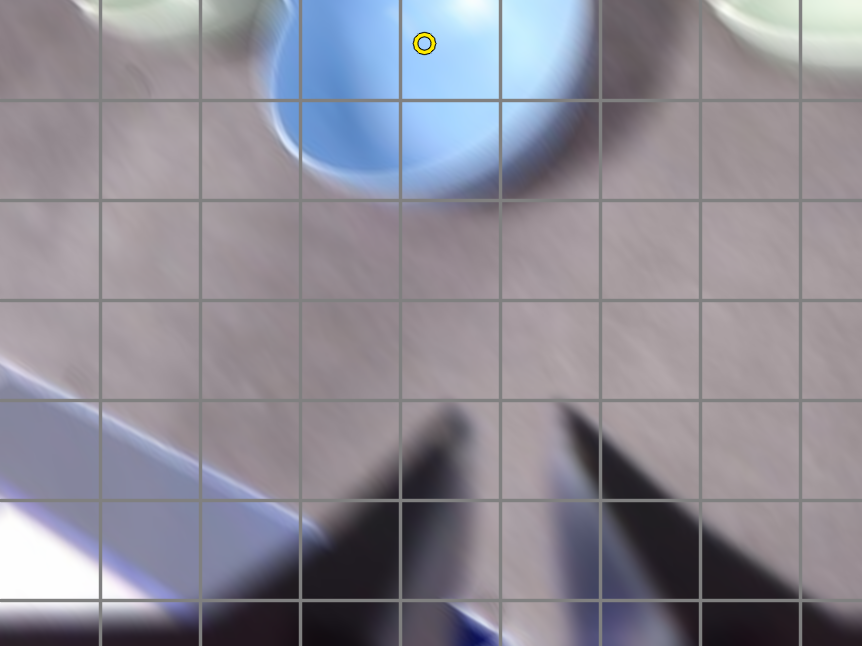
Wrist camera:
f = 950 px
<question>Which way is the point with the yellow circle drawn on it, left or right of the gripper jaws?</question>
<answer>left</answer>
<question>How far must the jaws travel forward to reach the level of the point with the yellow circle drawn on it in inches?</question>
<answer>13 inches</answer>
